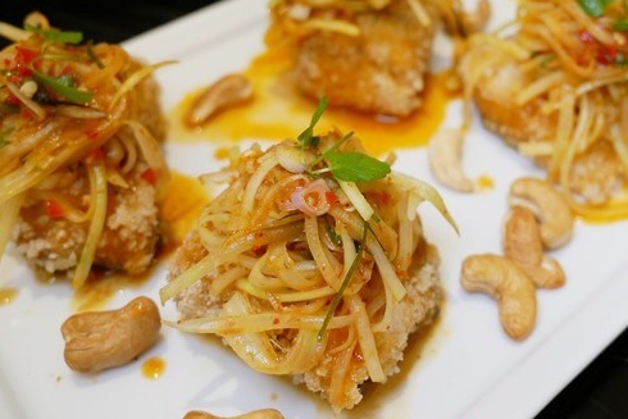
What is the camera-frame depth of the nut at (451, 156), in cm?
25.5
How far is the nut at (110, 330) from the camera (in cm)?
19.9
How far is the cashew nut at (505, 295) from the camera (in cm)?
21.6
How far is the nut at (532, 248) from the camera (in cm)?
22.5
